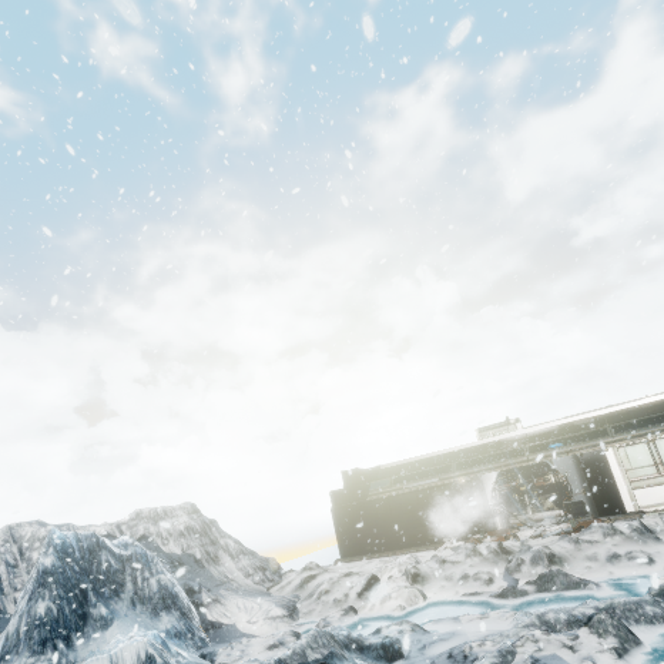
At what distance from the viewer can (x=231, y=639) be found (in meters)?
14.9

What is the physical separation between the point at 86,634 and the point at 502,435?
2037 centimetres

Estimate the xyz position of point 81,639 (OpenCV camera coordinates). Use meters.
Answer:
(-8.06, 10.02, 13.64)

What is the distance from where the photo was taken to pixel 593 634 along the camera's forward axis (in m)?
8.41

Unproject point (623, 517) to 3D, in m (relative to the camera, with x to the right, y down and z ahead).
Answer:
(11.60, 7.57, 17.33)

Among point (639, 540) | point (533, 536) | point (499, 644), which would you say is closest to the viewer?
point (499, 644)

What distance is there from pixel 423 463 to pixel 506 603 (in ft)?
39.8

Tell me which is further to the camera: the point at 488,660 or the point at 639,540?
the point at 639,540

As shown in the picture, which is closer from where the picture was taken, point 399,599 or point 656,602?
point 656,602

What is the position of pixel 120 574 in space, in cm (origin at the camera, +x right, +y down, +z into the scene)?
(-832, 973, 1695)

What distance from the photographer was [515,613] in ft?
37.4

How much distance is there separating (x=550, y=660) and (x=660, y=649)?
7.44ft

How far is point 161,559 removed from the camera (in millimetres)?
19153

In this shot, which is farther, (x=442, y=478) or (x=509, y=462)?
(x=442, y=478)

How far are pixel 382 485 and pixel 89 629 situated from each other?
1498 centimetres

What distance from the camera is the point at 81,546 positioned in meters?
17.6

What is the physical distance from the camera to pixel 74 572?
52.9 feet

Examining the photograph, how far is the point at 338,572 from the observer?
20045mm

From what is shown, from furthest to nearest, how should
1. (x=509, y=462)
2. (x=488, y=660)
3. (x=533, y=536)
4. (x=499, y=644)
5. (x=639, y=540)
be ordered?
1. (x=509, y=462)
2. (x=533, y=536)
3. (x=639, y=540)
4. (x=499, y=644)
5. (x=488, y=660)

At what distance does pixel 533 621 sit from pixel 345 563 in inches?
576

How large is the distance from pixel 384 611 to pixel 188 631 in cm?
682

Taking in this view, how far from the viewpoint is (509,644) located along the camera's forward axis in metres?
8.88

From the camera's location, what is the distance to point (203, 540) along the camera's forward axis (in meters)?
21.4
